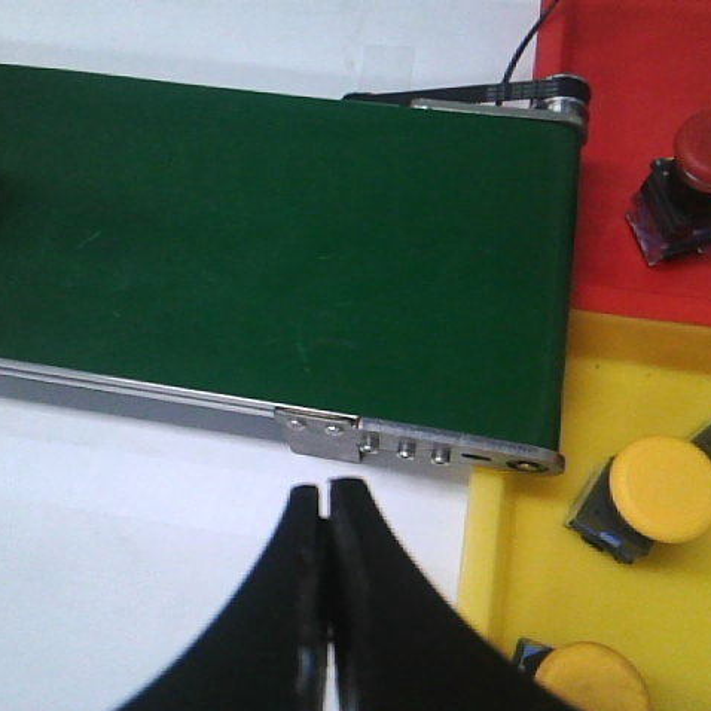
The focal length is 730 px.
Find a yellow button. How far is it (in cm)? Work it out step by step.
Position in the image: (665, 487)
Edges: (666, 436), (666, 542)
Size in the image = 542 - 436 = 106 px
Physical size ≈ 3.7 cm
Depth = focal length × physical size / size in the image = 730 × 3.7 / 106 = 25.5 cm
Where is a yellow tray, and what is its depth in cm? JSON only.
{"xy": [705, 613], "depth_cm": 31.3}
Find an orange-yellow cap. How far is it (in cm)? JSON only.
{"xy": [583, 673], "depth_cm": 24.2}
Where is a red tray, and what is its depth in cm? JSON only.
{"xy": [659, 60], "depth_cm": 41.7}
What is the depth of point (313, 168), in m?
0.329
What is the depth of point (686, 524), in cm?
25.8
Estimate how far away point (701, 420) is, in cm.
34.5
